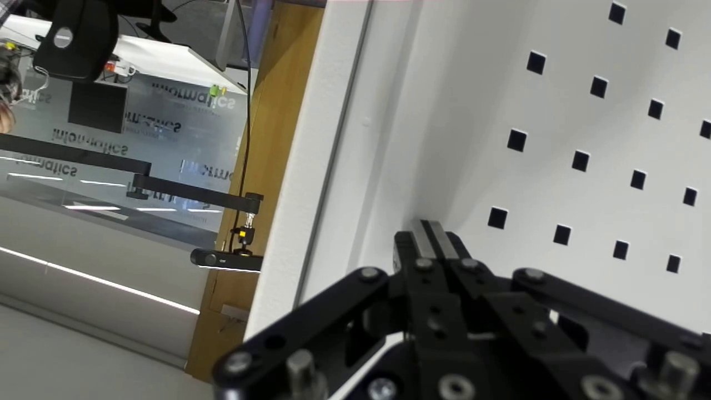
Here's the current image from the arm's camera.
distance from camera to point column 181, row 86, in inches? It's 131.8 inches away.
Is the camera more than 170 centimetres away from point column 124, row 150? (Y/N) Y
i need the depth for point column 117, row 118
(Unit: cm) I'd estimate 330.4 centimetres.
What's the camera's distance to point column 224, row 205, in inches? About 28.7 inches.
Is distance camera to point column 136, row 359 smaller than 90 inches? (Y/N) N
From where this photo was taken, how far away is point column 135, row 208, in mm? About 3461 millimetres from the camera.
